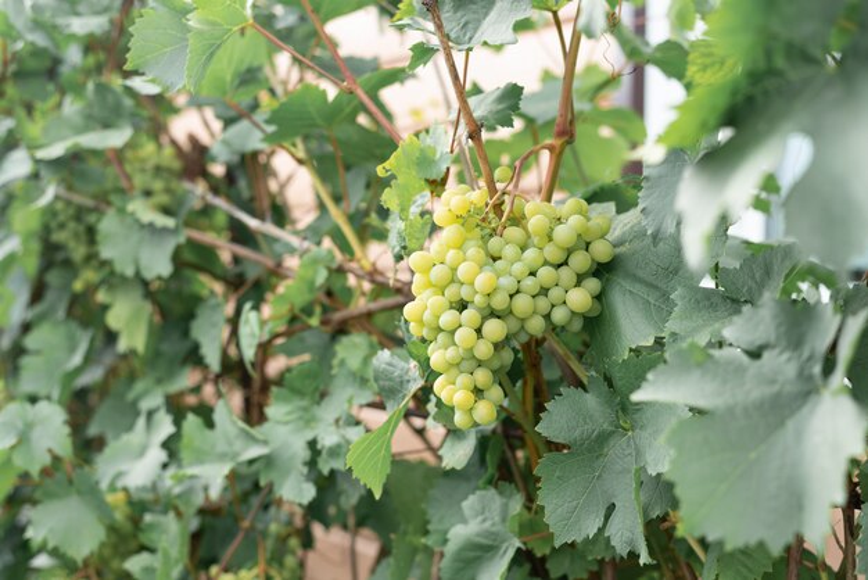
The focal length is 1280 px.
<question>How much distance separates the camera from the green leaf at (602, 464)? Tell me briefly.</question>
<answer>Roughly 82.4 centimetres from the viewpoint.</answer>
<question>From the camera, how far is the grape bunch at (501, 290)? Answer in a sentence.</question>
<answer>The depth is 79.5 centimetres.</answer>
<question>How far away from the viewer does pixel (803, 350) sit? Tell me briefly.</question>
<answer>Estimated at 66.7 centimetres.</answer>
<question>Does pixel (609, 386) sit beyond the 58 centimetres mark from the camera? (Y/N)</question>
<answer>Y</answer>
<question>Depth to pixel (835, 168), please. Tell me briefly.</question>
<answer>Roughly 59.2 centimetres from the viewpoint.</answer>
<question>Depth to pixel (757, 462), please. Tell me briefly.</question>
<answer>Roughly 64.0 centimetres from the viewpoint.</answer>
